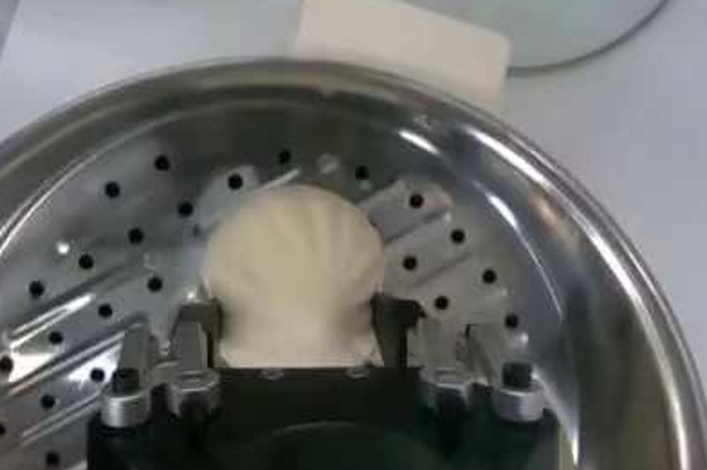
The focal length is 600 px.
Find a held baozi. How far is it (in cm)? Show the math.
Location: (293, 272)
Endpoints: (202, 275), (385, 275)
Size in the image = 385 - 202 = 183 px
Physical size ≈ 7.0 cm
Depth = focal length * physical size / size in the image = 600 * 7.0 / 183 = 23.0 cm
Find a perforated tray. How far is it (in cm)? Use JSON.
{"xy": [89, 303], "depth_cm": 25.8}
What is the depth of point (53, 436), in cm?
25.9
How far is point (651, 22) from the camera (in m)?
0.413
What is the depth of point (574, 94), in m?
0.413
